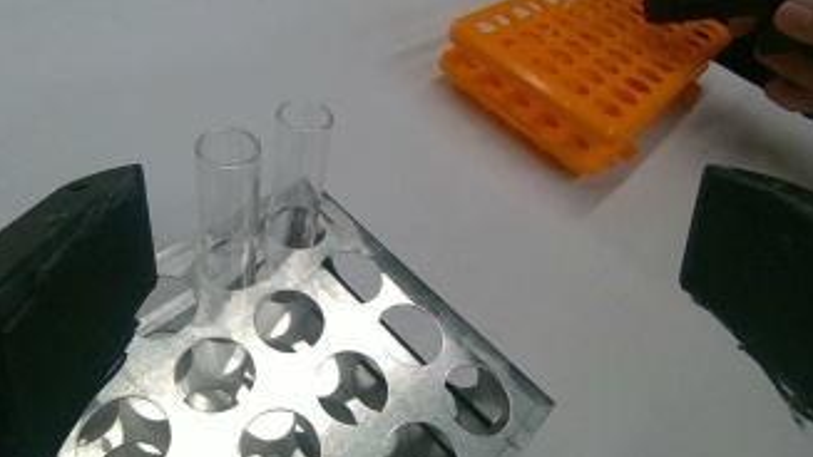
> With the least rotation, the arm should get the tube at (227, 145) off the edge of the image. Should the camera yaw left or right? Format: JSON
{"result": "right"}
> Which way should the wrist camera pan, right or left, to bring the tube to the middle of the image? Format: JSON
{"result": "left"}
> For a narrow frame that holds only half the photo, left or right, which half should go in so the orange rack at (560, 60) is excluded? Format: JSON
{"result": "left"}
